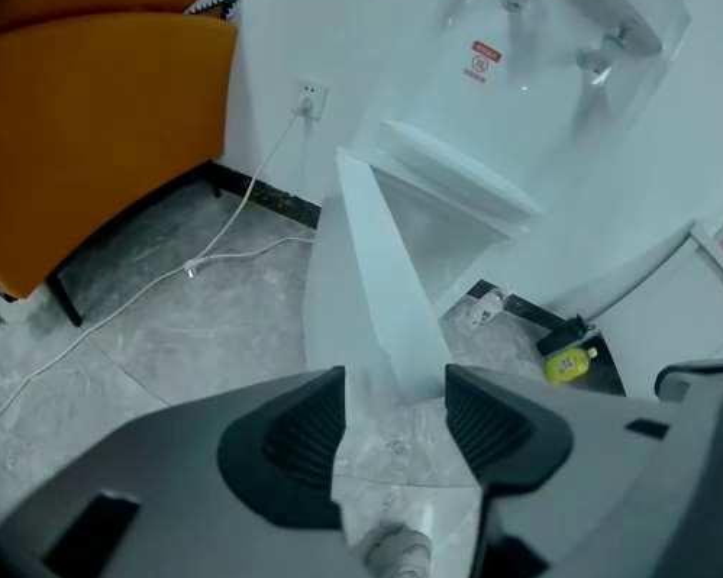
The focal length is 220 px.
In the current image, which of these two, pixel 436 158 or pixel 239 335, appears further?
pixel 239 335

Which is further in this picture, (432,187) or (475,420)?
(432,187)

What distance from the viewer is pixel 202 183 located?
67.2 centimetres

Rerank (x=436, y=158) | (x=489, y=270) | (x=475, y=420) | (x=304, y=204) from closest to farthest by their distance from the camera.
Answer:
(x=475, y=420) < (x=436, y=158) < (x=489, y=270) < (x=304, y=204)

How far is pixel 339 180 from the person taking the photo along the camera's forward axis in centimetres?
15.9

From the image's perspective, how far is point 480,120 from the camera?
0.19m

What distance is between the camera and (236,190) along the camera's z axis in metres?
0.68

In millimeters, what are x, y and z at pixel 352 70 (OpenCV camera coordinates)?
(-36, -478, 346)

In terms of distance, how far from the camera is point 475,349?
2.089 feet

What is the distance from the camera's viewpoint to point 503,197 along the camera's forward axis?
0.20 meters

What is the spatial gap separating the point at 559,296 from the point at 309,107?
106.3 centimetres

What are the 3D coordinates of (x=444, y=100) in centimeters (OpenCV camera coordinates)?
(9.1, -21.8, 18.6)

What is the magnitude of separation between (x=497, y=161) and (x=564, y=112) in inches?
4.33

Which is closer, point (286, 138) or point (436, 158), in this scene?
point (436, 158)

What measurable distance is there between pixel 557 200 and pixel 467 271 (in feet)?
0.66

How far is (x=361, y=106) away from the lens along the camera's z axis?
0.40 metres

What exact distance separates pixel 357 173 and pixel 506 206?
184 millimetres

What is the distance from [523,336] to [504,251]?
64.5 cm

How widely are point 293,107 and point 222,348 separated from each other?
588mm

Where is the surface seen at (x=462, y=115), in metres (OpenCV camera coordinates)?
(0.116, -0.205, 0.192)

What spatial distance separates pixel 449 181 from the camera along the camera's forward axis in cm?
22.2

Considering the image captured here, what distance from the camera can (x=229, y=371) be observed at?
1.354 ft

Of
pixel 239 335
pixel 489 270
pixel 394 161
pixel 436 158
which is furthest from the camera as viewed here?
pixel 239 335
